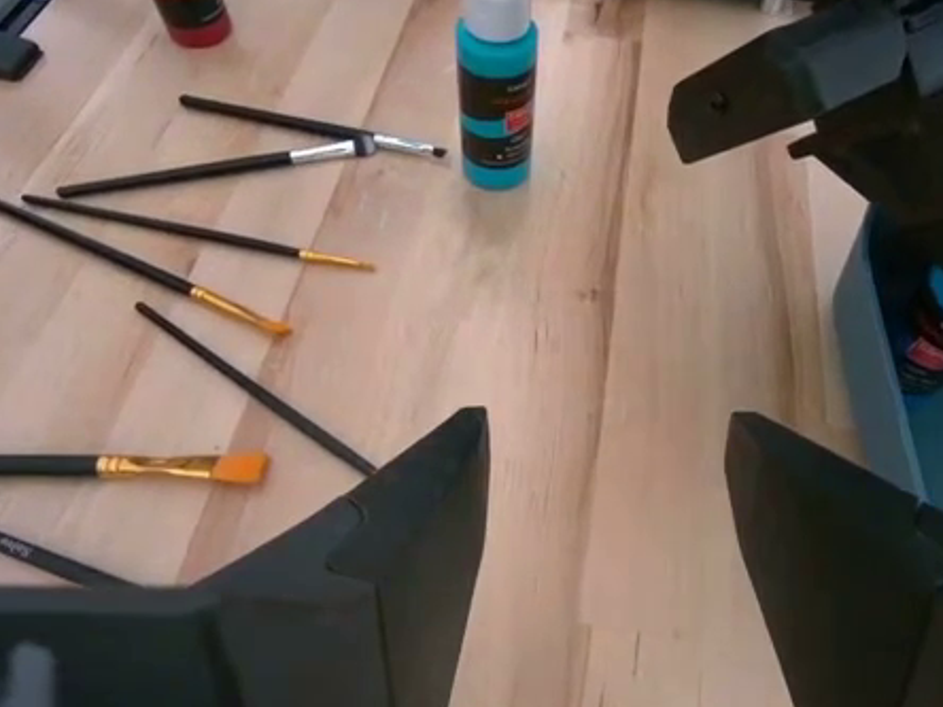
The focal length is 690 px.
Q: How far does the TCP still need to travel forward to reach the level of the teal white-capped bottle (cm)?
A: 21.1
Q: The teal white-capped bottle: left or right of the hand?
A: left
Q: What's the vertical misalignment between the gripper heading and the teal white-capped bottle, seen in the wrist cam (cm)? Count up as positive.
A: 6.4
